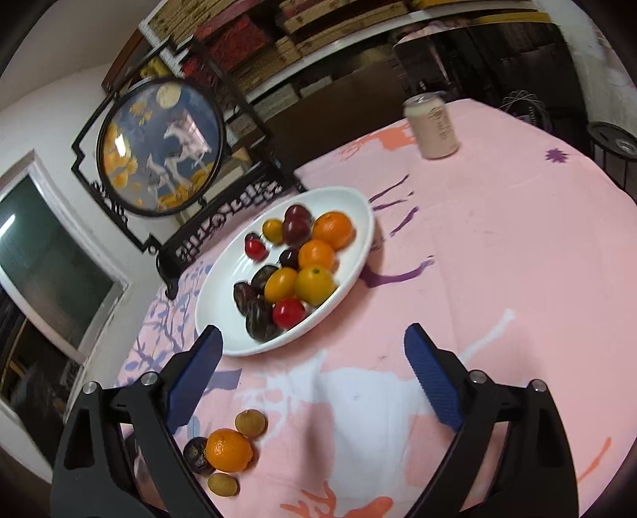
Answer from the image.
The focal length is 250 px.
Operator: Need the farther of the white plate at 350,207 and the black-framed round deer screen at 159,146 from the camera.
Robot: the black-framed round deer screen
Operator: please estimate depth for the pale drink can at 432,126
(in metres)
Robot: 0.267 metres
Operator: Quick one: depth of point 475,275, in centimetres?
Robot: 16.1 centimetres
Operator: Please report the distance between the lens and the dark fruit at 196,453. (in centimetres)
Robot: 15.2 centimetres
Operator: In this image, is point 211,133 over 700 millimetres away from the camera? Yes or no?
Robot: no
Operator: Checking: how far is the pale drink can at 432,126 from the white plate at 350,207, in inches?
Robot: 6.5 inches
